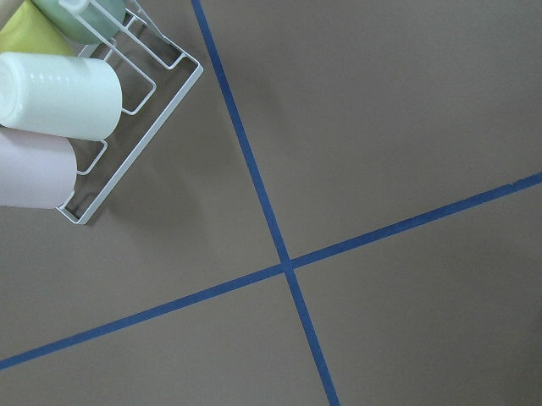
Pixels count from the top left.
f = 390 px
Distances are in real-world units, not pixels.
Measured point to point, the point at (445, 247) and the point at (324, 353) are 15.9 cm apart.
Relative to the camera, the point at (433, 351) sits at a depth of 38.0 cm.
The image puts the point at (70, 312) at a depth of 44.2 cm.
From the point at (161, 57) to the point at (438, 31) it is 30.4 cm.
In terms of distance to the camera, between the point at (161, 57) and the point at (445, 247) the larger belongs to the point at (161, 57).
The real-world distance between the point at (433, 351) and the point at (70, 312) is approximately 38.8 cm.
